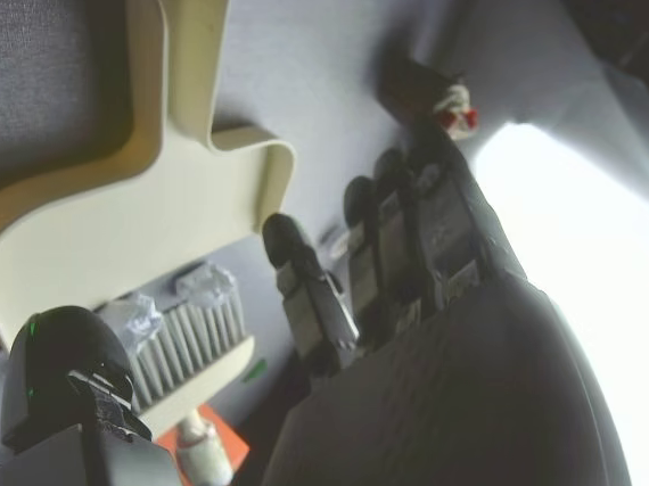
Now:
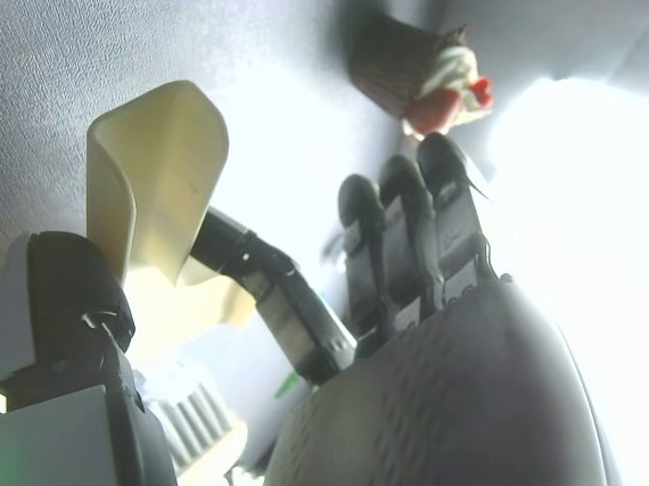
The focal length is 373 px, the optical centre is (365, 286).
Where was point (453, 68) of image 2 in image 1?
[454, 99]
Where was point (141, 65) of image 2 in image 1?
[279, 51]
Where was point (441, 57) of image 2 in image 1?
[447, 90]
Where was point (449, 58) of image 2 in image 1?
[452, 92]
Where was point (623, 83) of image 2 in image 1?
[562, 130]
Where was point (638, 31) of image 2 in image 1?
[573, 96]
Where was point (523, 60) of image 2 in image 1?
[496, 106]
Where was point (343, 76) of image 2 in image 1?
[373, 94]
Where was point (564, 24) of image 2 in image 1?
[526, 85]
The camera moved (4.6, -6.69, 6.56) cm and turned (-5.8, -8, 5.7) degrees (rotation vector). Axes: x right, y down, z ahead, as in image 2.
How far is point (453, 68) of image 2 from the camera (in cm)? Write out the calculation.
In image 1: (454, 99)
Lens distortion: small
With the camera's turn undone = (454, 99) rotated by (5.8, 8, -5.7) degrees = (495, 28)
Shift in x = 495 - 453 = 42 px
Pixels from centre = 495 - 365 = 130 px
Depth = (focal length * move right - pixels from centre * move ahead) / shift = (373 * 4.6 - 130 * 6.56) / 42 = (1715.8 - 852.8) / 42 = 863 / 42 = 20.5 cm
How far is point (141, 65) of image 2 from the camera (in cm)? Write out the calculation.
In image 1: (279, 51)
Lens distortion: small
With the camera's turn undone = (279, 51) rotated by (5.8, 8, -5.7) degrees = (303, 10)
Shift in x = 303 - 141 = 162 px
Pixels from centre = 303 - 365 = -62 px
Depth = (focal length * move right - pixels from centre * move ahead) / shift = (373 * 4.6 - (-62) * 6.56) / 162 = (1715.8 - (-406.72)) / 162 = 2122.52 / 162 = 13.1 cm
